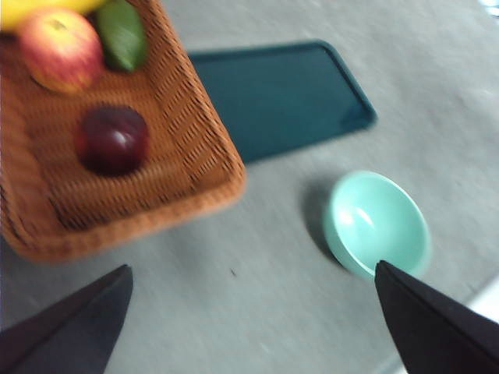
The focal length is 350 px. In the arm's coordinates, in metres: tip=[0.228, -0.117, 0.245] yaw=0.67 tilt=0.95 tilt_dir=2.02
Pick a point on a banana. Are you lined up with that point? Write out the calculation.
Banana: pixel (9, 19)
Spot straight below the gripper: (179, 354)
Offset right in the picture ≈ -0.193 m
Offset up in the picture ≈ 0.259 m
Picture right, in the arm's axes = (cos(yaw), sin(yaw)) = (cos(0.67), sin(0.67)) = (0.784, 0.621)
Picture up, in the arm's axes = (-sin(yaw), cos(yaw)) = (-0.621, 0.784)
Move = offset right × picture right + offset up × picture up = -0.193 × (0.784, 0.621) + 0.259 × (-0.621, 0.784) = (-0.312, 0.083) m
New position = tip + move = (0.228, -0.117) + (-0.312, 0.083) = (-0.084, -0.034) m
Length of the move = √((-0.312)² + 0.083²) = 0.323 m
Lined up (within 0.02 m)? 0.323 ≥ 0.02, so no
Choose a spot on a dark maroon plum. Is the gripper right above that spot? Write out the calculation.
Dark maroon plum: pixel (111, 136)
Spot straight below the gripper: (179, 354)
Offset right in the picture ≈ -0.083 m
Offset up in the picture ≈ 0.154 m
Picture right, in the arm's axes = (cos(yaw), sin(yaw)) = (cos(0.67), sin(0.67)) = (0.784, 0.621)
Picture up, in the arm's axes = (-sin(yaw), cos(yaw)) = (-0.621, 0.784)
Move = offset right × picture right + offset up × picture up = -0.083 × (0.784, 0.621) + 0.154 × (-0.621, 0.784) = (-0.161, 0.069) m
New position = tip + move = (0.228, -0.117) + (-0.161, 0.069) = (0.067, -0.048) m
Length of the move = √((-0.161)² + 0.069²) = 0.175 m
Lined up (within 0.02 m)? 0.175 ≥ 0.02, so no
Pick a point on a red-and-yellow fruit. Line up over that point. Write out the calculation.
Red-and-yellow fruit: pixel (61, 48)
Spot straight below the gripper: (179, 354)
Offset right in the picture ≈ -0.140 m
Offset up in the picture ≈ 0.228 m
Picture right, in the arm's axes = (cos(yaw), sin(yaw)) = (cos(0.67), sin(0.67)) = (0.784, 0.621)
Picture up, in the arm's axes = (-sin(yaw), cos(yaw)) = (-0.621, 0.784)
Move = offset right × picture right + offset up × picture up = -0.140 × (0.784, 0.621) + 0.228 × (-0.621, 0.784) = (-0.251, 0.092) m
New position = tip + move = (0.228, -0.117) + (-0.251, 0.092) = (-0.023, -0.025) m
Length of the move = √((-0.251)² + 0.092²) = 0.267 m
Lined up to begin with (within 0.02 m)? 0.267 ≥ 0.02, so no
